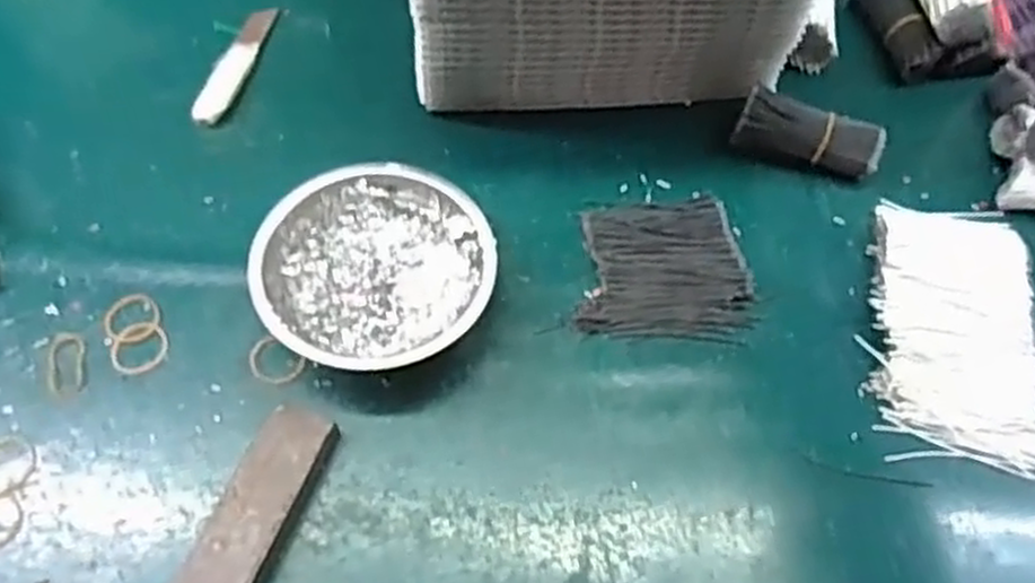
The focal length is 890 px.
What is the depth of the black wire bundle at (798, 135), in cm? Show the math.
Opposite edges: (737, 117), (879, 163)
Actual size: about 9.4 cm
Apparent size = sqrt((879 - 737)^2 + (163 - 117)^2) = 149 px
Depth = focal length * actual size / apparent size = 890 * 9.4 / 149 = 56.1 cm
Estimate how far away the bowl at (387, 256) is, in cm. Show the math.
Opposite edges: (247, 269), (497, 269)
Actual size: about 14.0 cm
Apparent size = 497 - 247 = 250 px
Depth = focal length * actual size / apparent size = 890 * 14.0 / 250 = 49.8 cm
